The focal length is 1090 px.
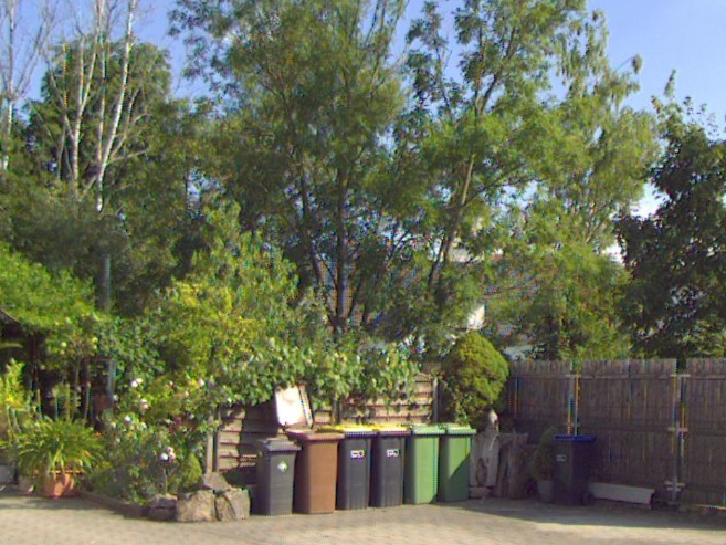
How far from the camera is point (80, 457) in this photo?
1504 cm

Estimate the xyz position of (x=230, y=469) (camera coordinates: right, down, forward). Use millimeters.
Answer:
(-1731, 2472, 14067)

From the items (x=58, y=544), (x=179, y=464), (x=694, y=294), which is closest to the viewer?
(x=58, y=544)

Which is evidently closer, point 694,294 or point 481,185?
point 694,294

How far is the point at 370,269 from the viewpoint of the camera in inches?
1144

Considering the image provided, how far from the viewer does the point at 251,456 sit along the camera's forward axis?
45.1 ft

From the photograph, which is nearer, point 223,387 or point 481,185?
point 223,387

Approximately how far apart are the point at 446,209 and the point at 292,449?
16.6 meters

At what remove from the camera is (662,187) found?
22481mm

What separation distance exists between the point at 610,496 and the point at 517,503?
4.23 ft

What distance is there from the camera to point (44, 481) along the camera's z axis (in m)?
15.0

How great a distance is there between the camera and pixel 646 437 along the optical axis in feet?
47.0

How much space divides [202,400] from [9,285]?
1206 cm

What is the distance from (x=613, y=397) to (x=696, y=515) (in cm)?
222

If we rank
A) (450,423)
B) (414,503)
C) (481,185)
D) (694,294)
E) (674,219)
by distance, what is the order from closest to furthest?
(414,503), (450,423), (694,294), (674,219), (481,185)

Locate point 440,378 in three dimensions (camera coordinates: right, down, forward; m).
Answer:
(1.18, 1.55, 16.39)

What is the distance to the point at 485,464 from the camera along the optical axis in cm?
1586

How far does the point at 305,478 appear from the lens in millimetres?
13693

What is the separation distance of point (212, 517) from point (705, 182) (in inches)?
525

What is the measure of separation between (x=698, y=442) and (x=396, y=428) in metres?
3.93

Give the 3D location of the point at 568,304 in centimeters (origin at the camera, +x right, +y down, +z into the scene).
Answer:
(714, 109, 3773)

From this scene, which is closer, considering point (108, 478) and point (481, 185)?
point (108, 478)

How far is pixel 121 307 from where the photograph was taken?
31.4 m
